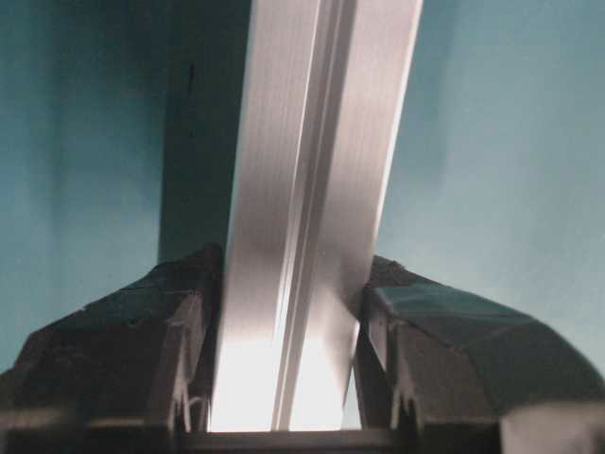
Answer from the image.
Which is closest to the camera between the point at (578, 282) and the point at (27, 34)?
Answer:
The point at (27, 34)
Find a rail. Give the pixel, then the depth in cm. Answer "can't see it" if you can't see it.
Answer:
(302, 189), 11.8 cm
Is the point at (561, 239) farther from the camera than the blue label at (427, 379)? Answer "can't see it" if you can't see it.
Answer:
can't see it
